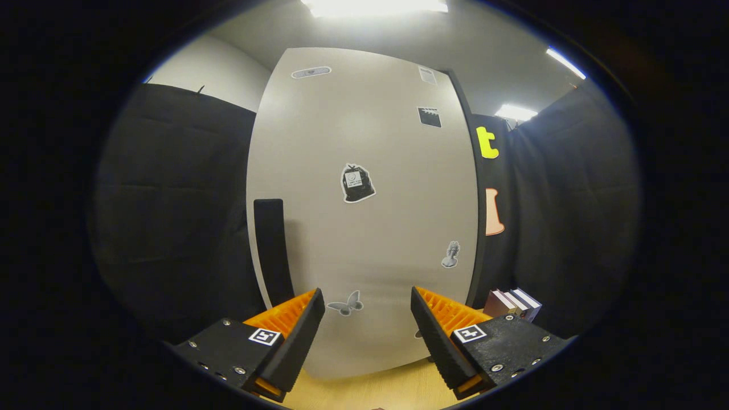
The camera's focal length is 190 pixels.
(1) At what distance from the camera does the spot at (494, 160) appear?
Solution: 109.6 cm.
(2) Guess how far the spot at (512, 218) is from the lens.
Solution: 95.1 cm.
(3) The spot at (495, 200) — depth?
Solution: 101.8 cm.
